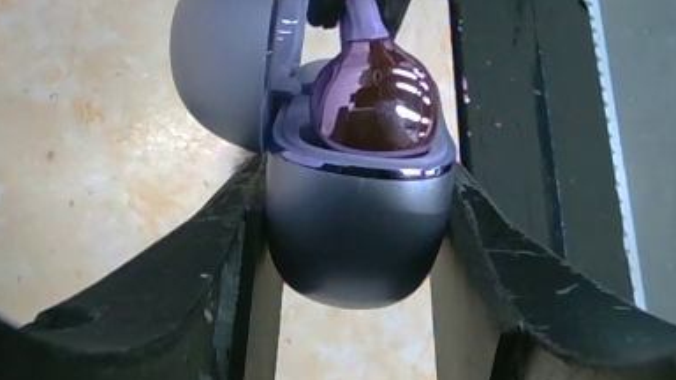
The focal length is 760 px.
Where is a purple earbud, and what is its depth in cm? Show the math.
Location: (375, 99)
Edges: (329, 62), (438, 103)
Size in pixels = √((438 - 329)² + (103 - 62)²) = 116 px
Real size ≈ 1.7 cm
Depth = focal length × real size / size in pixels = 760 × 1.7 / 116 = 11.1 cm
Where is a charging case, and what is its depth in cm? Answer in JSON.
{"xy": [354, 203], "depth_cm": 10.0}
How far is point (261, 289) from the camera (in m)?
0.091
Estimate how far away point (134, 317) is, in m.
0.073
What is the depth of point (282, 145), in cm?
10.3
